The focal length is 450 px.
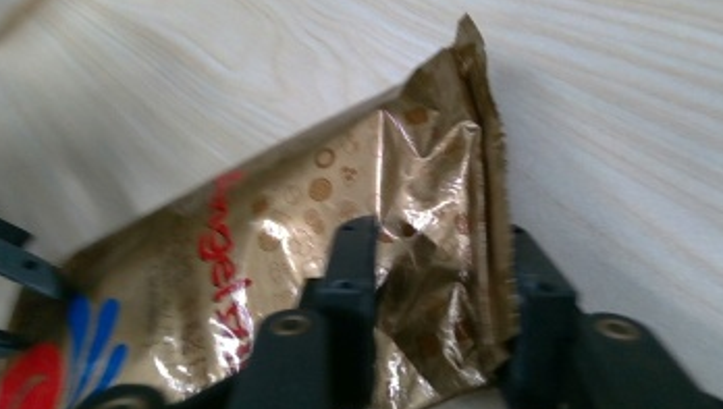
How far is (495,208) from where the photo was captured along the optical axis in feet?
0.265

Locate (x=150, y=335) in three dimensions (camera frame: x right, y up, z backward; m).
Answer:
(-0.059, -0.037, -0.127)

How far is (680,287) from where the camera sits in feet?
0.346

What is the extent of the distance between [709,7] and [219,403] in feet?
0.538

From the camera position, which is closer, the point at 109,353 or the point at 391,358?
the point at 391,358

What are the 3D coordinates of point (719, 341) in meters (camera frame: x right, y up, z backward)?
(0.083, -0.032, -0.099)

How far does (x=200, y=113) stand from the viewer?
0.190m

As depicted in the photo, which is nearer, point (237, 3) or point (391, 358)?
point (391, 358)

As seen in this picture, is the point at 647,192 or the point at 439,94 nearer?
the point at 439,94

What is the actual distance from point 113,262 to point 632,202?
154 millimetres

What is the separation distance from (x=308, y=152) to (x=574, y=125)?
3.07 inches

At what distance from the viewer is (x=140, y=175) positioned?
189 mm

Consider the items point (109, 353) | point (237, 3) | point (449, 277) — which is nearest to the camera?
point (449, 277)

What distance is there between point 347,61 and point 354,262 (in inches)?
4.48

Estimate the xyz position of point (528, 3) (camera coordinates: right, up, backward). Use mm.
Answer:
(57, 69, -153)

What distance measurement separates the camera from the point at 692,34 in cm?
12.8

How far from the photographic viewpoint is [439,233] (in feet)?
0.276

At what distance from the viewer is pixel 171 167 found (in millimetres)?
185

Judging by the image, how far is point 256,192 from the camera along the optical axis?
5.03 inches

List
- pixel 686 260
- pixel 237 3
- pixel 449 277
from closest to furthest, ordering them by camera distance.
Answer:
pixel 449 277 < pixel 686 260 < pixel 237 3

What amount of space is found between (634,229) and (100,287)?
0.155 metres

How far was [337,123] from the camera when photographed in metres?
0.110
